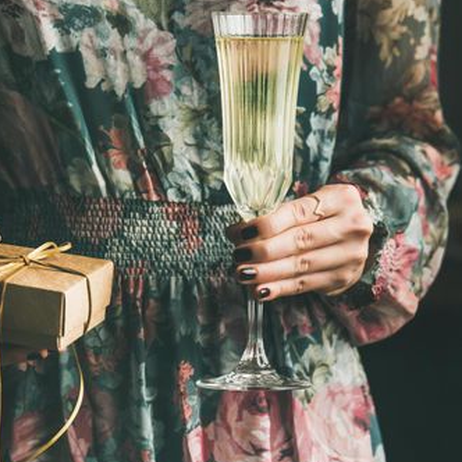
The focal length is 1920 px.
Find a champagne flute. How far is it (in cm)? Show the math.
Pixel: (259, 149)
Edge pixels: (253, 388), (259, 13)
Size in pixels = √((259 − 253)² + (388 − 13)²) = 375 px
Actual size ≈ 21.4 cm
Depth = focal length × actual size ÷ size in pixels = 1920 × 21.4 ÷ 375 = 109.6 cm
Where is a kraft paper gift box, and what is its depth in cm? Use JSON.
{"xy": [28, 295], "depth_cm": 105.0}
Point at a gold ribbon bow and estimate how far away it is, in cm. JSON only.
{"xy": [4, 276], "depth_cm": 105.7}
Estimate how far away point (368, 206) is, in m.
1.192
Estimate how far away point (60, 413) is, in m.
1.184
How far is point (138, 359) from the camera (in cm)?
117.7
